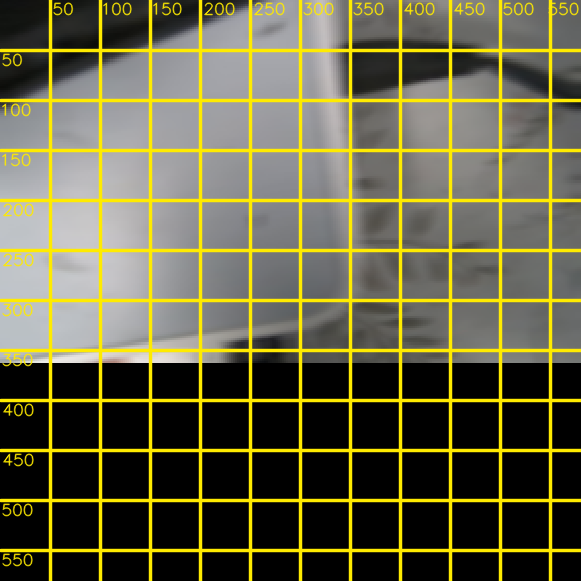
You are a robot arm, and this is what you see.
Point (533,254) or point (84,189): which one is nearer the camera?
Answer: point (84,189)
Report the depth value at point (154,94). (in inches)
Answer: 2.3
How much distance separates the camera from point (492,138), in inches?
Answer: 3.2
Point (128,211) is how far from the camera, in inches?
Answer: 2.5
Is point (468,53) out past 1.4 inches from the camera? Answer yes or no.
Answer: yes
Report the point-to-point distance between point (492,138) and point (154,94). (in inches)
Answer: 2.7
